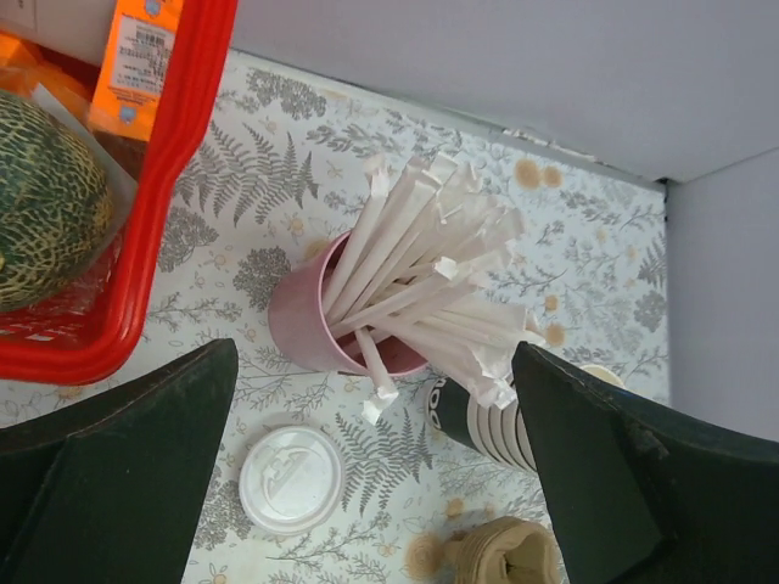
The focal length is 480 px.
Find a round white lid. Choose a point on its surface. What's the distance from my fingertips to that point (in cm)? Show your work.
Where the fingertips would meet: at (375, 354), depth: about 14.9 cm
Round white lid: at (290, 489), depth: about 42.0 cm
Ahead = object depth - fingertip depth = 42.0 - 14.9 = 27.1 cm
Right of the fingertips: about -7.8 cm
Down from the fingertips: about 15.3 cm
Distance = sqrt(ahead^2 + right^2 + down^2) = sqrt(27.1^2 + (-7.8)^2 + 15.3^2) = 32.1 cm
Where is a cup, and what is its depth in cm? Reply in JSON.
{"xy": [301, 335], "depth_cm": 35.7}
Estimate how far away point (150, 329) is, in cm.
40.2
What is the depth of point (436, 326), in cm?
30.7
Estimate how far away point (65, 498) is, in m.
0.07
